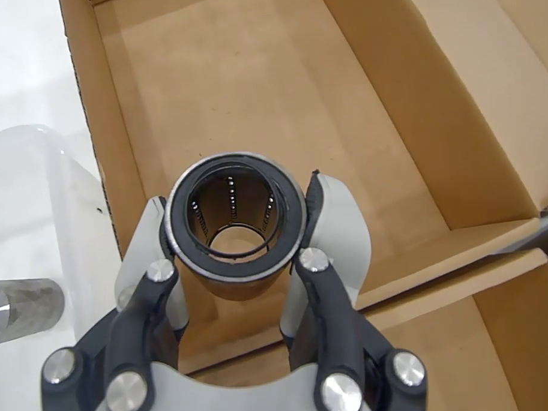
Please work out how wide the linear bearing is.
5.2 cm
Measure the straight-line distance from the linear bearing @ (238, 269) to the metal sleeve @ (8, 312).
14.8 cm
